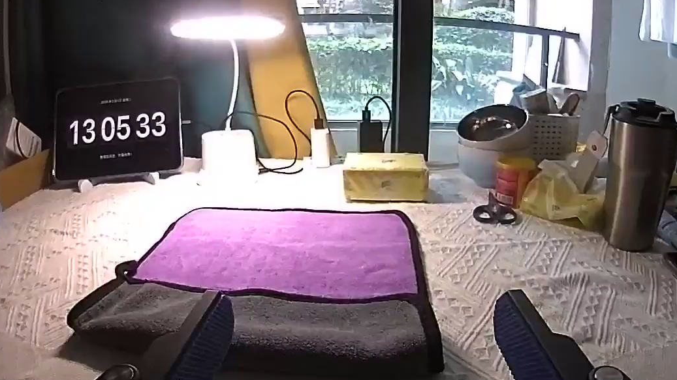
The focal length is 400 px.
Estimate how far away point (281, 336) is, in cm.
26.2
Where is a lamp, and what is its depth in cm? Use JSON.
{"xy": [225, 150], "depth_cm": 65.0}
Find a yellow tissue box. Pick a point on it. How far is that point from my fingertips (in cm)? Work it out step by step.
Where the fingertips would meet: at (367, 295), depth: about 12.9 cm
Yellow tissue box: at (377, 177), depth: about 56.1 cm
Forward = object depth - fingertip depth = 56.1 - 12.9 = 43.2 cm
Right of the fingertips: about 1.8 cm
Down from the fingertips: about -4.6 cm
Straight-line distance = sqrt(forward^2 + right^2 + down^2) = sqrt(43.2^2 + 1.8^2 + (-4.6)^2) = 43.5 cm
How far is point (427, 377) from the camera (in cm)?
25.5
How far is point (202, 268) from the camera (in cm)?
38.2
